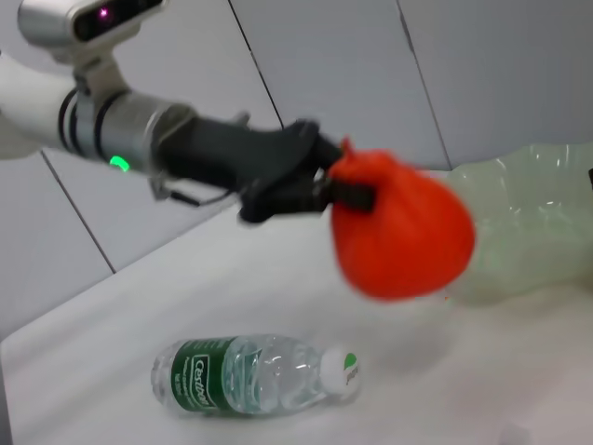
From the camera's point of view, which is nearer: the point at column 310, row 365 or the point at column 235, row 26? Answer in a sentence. The point at column 310, row 365 is nearer.
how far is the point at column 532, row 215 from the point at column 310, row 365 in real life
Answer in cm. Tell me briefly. Roughly 28.6 centimetres.
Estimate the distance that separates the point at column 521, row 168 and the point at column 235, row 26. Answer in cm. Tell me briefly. roughly 62.9 centimetres
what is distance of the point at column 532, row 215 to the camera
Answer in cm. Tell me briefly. Somewhere near 55.2 centimetres.
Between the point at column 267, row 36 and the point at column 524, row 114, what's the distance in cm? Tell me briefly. About 49.0 centimetres.
